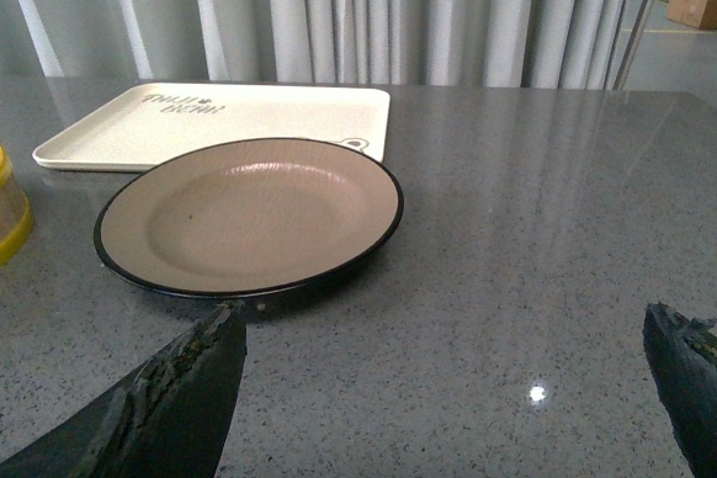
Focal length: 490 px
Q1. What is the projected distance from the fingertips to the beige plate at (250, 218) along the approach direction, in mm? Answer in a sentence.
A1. Measured along the approach axis, the fingertips are short of the beige plate at (250, 218) by 278 millimeters.

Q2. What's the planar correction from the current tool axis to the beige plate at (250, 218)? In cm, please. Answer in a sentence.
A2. To line the gripper up with the beige plate at (250, 218) in its own frame, it should move 13.1 centimeters left and 14.7 centimeters down.

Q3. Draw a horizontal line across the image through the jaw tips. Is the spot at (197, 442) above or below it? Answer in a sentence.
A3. The spot at (197, 442) appears below the jaw tips in the image.

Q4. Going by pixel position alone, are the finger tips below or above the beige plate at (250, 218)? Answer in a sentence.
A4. The finger tips appear below the beige plate at (250, 218) in the picture.

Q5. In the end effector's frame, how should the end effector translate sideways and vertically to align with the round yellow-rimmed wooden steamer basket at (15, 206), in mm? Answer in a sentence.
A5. To center the round yellow-rimmed wooden steamer basket at (15, 206) on the tool axis, the gripper moves 321 millimeters left and 130 millimeters down.

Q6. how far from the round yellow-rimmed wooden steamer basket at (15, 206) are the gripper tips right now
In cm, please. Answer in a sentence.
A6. The straight-line distance between the gripper tips and the round yellow-rimmed wooden steamer basket at (15, 206) is 43.9 centimeters.

